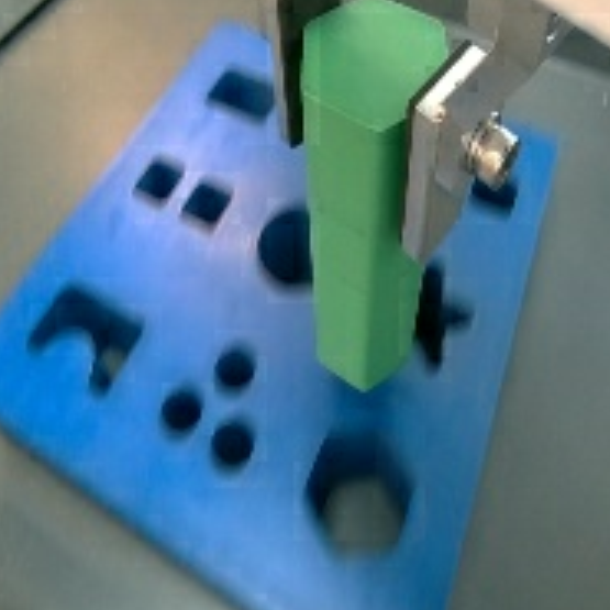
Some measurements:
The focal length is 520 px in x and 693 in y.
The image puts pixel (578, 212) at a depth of 12.7 inches.
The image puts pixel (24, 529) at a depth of 10.5 inches.
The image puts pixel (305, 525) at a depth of 8.1 inches.
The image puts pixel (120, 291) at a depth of 10.3 inches.
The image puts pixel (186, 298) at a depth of 10.1 inches.
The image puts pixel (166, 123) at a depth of 12.4 inches.
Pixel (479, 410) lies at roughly 8.7 inches from the camera.
